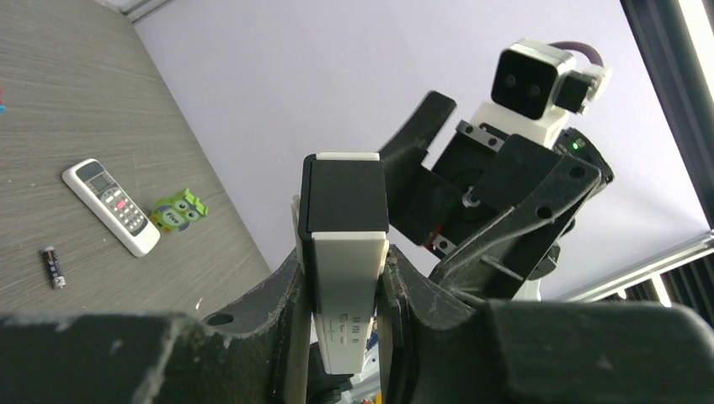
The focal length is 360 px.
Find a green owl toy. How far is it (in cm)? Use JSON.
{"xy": [179, 209], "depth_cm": 52.9}
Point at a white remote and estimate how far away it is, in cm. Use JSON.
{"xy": [87, 178], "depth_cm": 43.3}
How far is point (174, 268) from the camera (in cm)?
52.9
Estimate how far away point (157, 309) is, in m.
0.464
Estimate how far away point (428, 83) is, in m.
0.787
